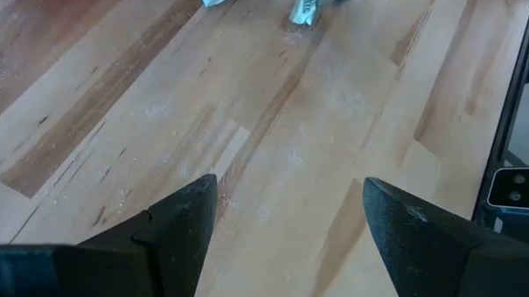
Measured at the fingertips, my distance to the pale green-and-white wrapper at (x=300, y=17) is 0.186 m.
